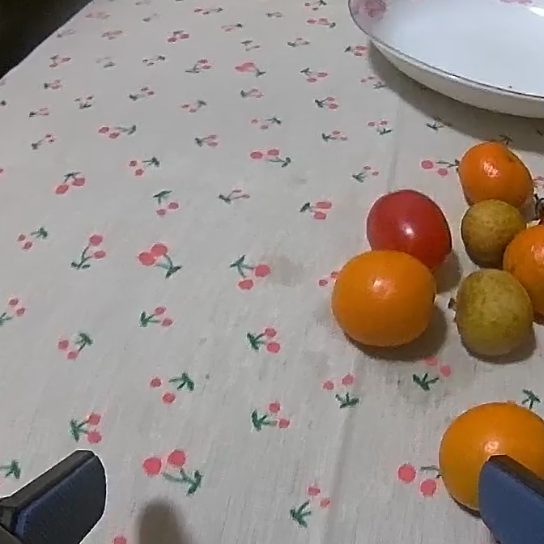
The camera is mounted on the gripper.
Left/right direction to push the cherry-print cloth at (111, 259) to the orange at (385, 292): right.
The horizontal direction the white floral plate at (498, 40) must move in the image to reach the orange at (385, 292) is left.
Pushing the white floral plate at (498, 40) to the orange at (385, 292) moves it, in depth from the camera, closer
depth from camera, the cherry-print cloth at (111, 259) vs the white floral plate at (498, 40): closer
Considering only the image's vertical axis, the way the orange at (385, 292) lies from the white floral plate at (498, 40) is down.
In image terms, the vertical direction the white floral plate at (498, 40) must move to reach the cherry-print cloth at (111, 259) is down.
